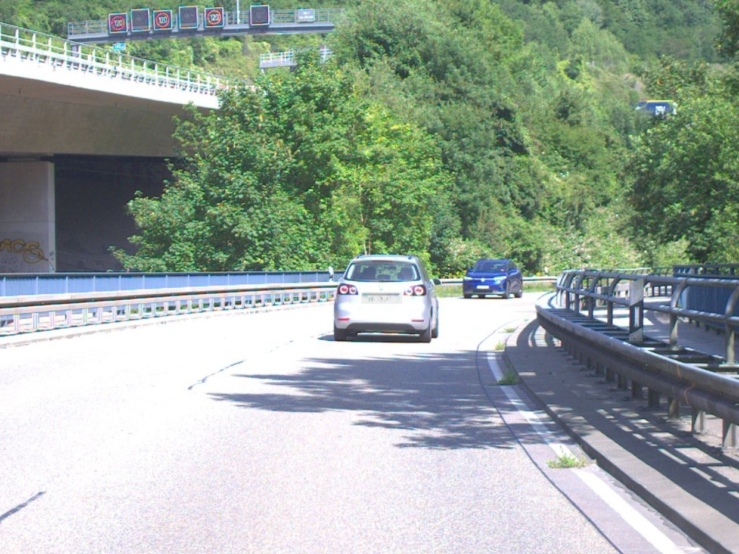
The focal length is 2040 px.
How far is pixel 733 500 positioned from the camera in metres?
12.3

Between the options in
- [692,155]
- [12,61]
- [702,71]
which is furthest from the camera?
[12,61]

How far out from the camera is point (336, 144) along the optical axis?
7573 cm

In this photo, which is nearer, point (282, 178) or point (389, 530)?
point (389, 530)

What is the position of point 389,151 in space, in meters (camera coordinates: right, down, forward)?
(0.75, -4.74, 77.34)

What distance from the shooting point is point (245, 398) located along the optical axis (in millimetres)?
21550

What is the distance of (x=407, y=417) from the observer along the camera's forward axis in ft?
64.2

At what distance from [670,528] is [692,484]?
155 cm

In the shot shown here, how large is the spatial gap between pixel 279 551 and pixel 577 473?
176 inches

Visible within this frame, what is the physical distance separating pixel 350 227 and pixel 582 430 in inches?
2445

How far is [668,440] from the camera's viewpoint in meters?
16.5

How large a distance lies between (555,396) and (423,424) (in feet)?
11.0

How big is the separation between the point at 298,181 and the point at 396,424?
51.4 m

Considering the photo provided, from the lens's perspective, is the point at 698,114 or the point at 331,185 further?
the point at 331,185

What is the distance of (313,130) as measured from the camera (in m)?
74.1

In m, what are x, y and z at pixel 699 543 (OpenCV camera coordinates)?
(1.77, 1.42, 11.01)

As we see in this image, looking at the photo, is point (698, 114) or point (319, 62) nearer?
point (698, 114)

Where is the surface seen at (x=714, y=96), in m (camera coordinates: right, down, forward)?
(9.34, -4.86, 55.63)

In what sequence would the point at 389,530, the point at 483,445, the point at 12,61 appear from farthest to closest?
1. the point at 12,61
2. the point at 483,445
3. the point at 389,530

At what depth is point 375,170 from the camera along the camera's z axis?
7724 centimetres

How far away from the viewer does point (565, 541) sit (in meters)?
11.1

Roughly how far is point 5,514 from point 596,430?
23.6ft

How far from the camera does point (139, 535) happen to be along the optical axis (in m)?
10.9
